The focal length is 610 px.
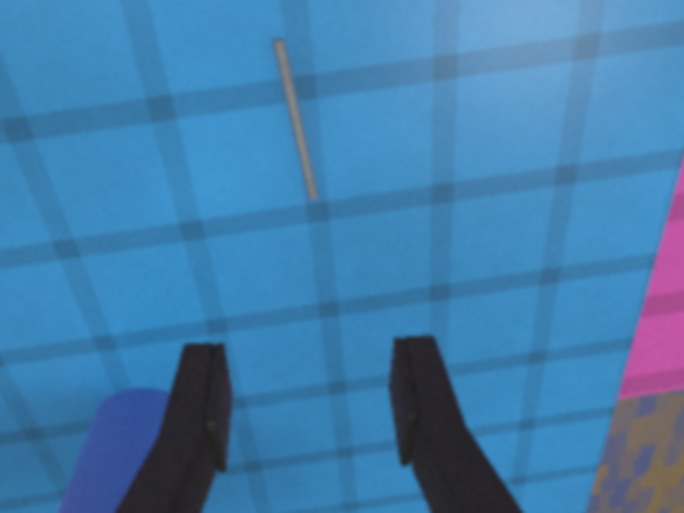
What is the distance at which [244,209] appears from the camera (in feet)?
0.792

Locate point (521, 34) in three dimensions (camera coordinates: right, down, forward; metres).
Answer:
(0.063, -0.078, 0.221)

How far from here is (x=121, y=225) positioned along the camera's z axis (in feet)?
0.777

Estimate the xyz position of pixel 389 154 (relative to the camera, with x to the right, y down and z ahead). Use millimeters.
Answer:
(18, -39, 239)

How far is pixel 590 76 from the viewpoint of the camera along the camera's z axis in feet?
0.768

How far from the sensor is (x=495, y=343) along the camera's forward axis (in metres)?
0.305

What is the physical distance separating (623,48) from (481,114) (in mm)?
54

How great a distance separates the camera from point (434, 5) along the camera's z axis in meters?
0.210

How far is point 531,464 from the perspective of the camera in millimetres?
365

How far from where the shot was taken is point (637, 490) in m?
1.802

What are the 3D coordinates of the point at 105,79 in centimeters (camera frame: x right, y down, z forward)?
(-8.2, -6.1, 20.5)

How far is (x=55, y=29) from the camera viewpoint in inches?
7.64

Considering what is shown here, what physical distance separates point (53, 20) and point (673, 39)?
217 millimetres

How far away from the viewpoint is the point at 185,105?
0.215m
